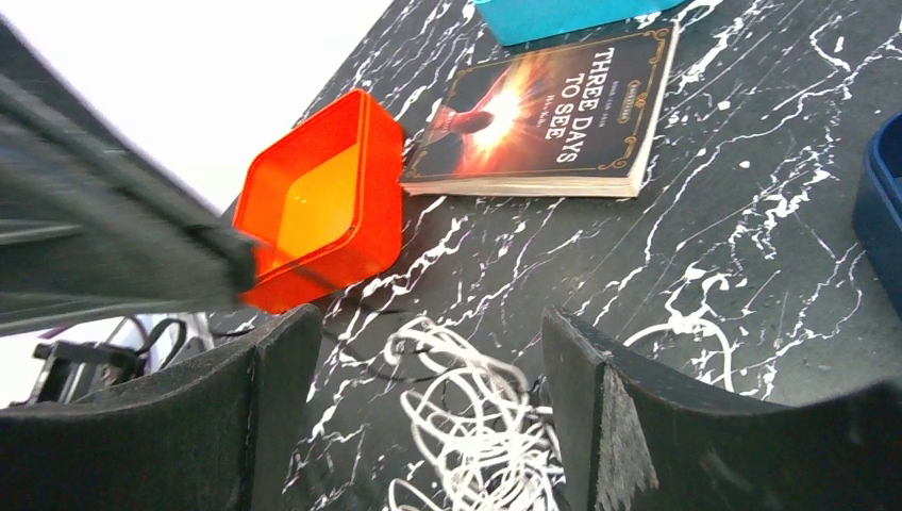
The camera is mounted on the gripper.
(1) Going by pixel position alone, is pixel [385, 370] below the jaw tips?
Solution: Yes.
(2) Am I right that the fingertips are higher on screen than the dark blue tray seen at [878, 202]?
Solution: No.
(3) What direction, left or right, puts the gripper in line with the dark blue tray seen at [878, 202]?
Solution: That's right.
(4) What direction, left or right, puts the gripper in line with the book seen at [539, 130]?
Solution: That's right.
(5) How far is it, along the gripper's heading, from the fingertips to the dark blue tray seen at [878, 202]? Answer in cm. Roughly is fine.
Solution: The dark blue tray seen at [878, 202] is 5 cm ahead.
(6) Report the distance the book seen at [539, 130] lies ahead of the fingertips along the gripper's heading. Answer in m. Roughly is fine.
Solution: The book seen at [539, 130]: 0.22 m.
